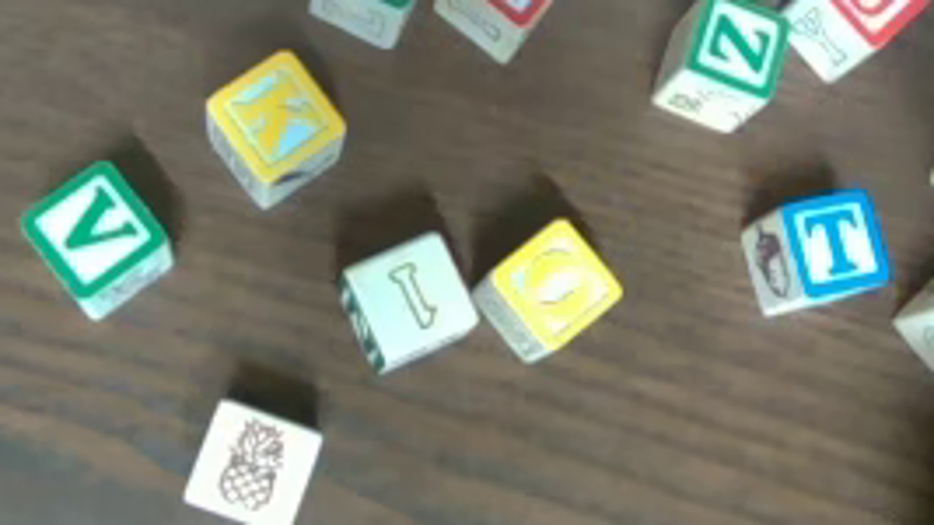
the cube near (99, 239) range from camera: 0.314 metres.
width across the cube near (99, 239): 0.030 metres.
